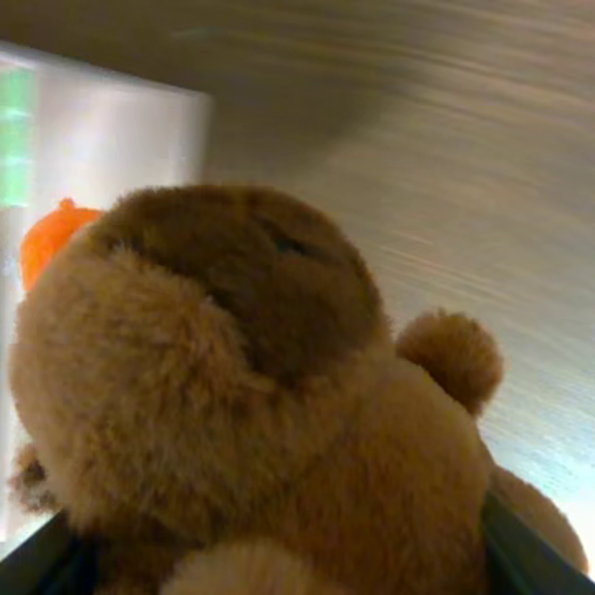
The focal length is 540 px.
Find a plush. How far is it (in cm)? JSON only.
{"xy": [258, 447], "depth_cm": 6.7}
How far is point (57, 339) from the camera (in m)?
0.07
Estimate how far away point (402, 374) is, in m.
0.08
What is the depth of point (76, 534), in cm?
6.9
